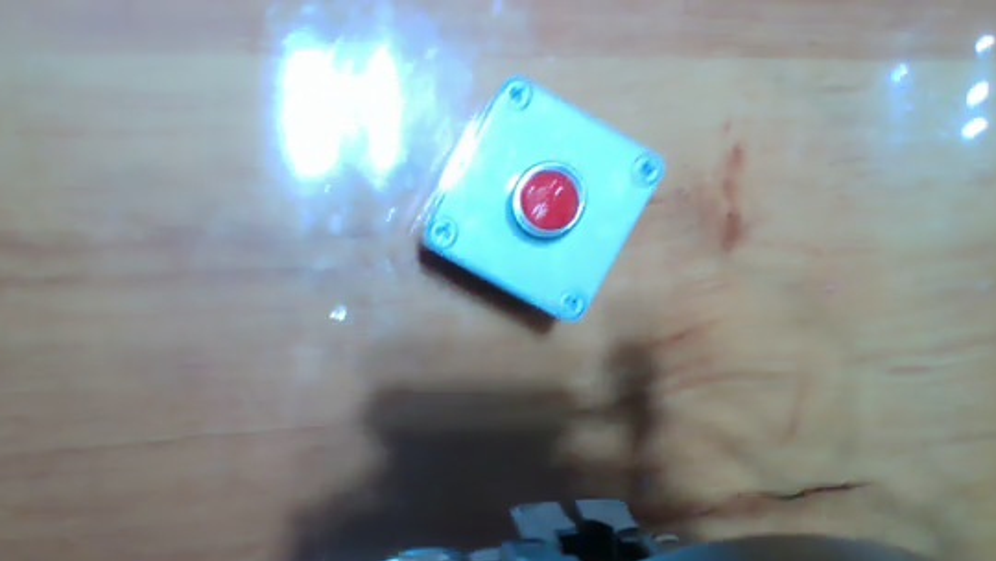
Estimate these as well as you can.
**Question:** Give your best guess for how wide the button seen at (x=546, y=196) is.
**Answer:** 0.027 meters

**Question:** Give the depth of the button seen at (x=546, y=196) relative to the camera.
**Answer:** 0.324 meters

